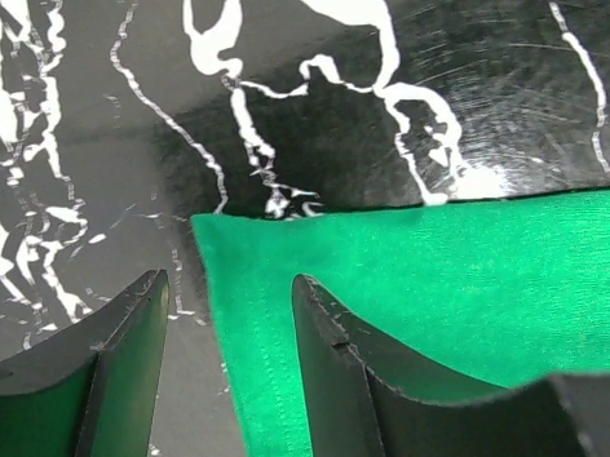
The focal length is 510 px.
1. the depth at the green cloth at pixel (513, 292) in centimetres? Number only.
16.8
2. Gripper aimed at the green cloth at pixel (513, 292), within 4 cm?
no
